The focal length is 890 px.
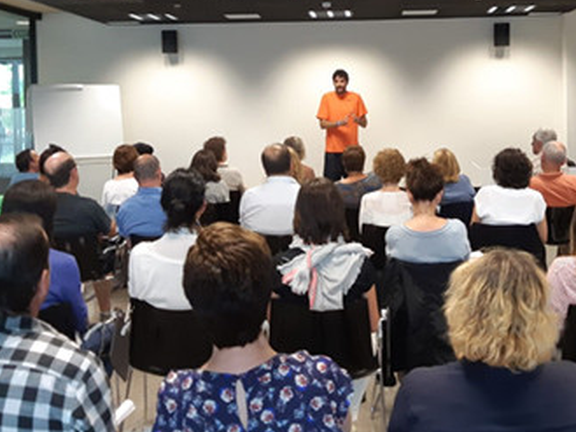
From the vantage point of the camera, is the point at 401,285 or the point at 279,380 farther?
the point at 401,285

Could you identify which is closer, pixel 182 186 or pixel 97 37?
pixel 182 186

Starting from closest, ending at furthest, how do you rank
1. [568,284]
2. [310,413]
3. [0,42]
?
1. [310,413]
2. [568,284]
3. [0,42]

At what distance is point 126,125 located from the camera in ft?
48.2

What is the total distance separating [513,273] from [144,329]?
2.15 meters

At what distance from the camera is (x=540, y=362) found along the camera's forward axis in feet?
7.06

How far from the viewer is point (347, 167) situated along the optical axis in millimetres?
7134

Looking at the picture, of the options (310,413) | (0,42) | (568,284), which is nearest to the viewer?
(310,413)

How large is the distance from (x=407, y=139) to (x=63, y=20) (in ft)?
19.3

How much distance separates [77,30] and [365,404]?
36.1 ft

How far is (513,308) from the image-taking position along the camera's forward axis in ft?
7.29

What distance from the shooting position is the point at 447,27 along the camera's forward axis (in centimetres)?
1422

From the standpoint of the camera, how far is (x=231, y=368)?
208 cm

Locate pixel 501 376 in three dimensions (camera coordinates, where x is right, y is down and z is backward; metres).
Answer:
(0.52, 0.39, -2.12)

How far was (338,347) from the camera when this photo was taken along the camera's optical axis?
12.3 feet

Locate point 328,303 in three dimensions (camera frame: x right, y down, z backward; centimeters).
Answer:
(17, 37, -375)

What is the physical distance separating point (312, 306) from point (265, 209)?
2471 millimetres

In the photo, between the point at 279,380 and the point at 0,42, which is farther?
the point at 0,42

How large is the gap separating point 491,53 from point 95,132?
6387 mm

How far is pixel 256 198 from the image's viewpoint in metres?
6.19

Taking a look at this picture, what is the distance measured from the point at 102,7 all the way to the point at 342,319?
9.17 metres

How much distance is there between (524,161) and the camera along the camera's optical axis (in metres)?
5.64

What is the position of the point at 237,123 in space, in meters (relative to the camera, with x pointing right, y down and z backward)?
(-0.83, -1.53, -14.65)
